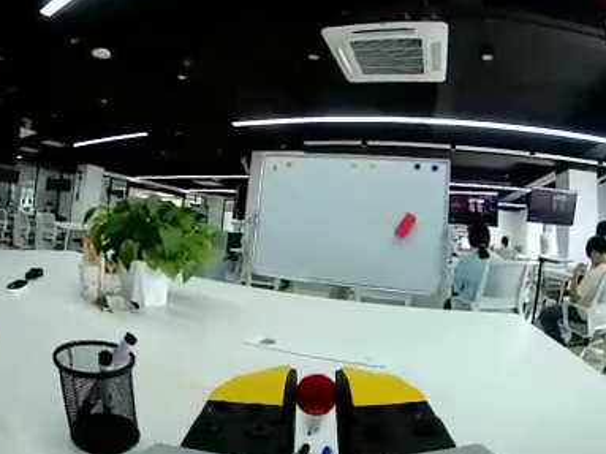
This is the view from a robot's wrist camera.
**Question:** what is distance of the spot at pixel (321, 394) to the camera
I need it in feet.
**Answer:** From the lens, the spot at pixel (321, 394) is about 0.3 ft away.

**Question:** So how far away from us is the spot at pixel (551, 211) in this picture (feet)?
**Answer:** The spot at pixel (551, 211) has a depth from the camera of 8.9 ft.

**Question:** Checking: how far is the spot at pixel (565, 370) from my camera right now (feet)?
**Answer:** The spot at pixel (565, 370) sits 1.5 ft from the camera.

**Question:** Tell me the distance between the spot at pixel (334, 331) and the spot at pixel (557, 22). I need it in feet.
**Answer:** Going straight from the spot at pixel (334, 331) to the spot at pixel (557, 22) covers 9.5 ft.

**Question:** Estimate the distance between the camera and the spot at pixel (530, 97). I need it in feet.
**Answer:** The spot at pixel (530, 97) is at a depth of 9.7 ft.

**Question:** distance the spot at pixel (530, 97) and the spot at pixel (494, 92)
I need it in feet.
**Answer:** Taking depth into account, the spot at pixel (530, 97) and the spot at pixel (494, 92) are 1.6 ft apart.

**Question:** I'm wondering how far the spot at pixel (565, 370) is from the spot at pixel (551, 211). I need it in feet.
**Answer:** Between the spot at pixel (551, 211) and the spot at pixel (565, 370), the distance is 10.0 ft.

